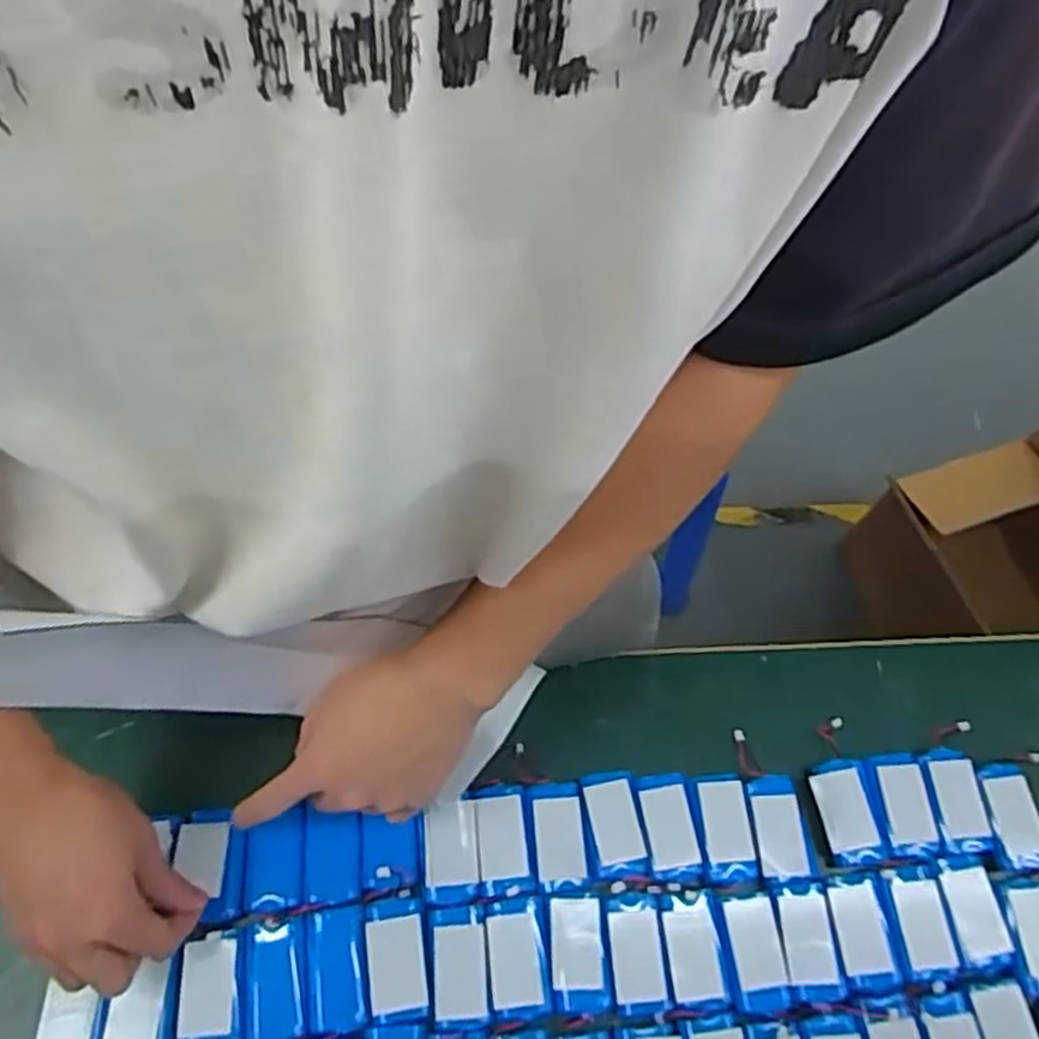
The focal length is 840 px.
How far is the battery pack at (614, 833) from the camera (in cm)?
55.9
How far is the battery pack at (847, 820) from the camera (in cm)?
57.0
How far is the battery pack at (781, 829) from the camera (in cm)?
56.3
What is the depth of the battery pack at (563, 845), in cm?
55.4
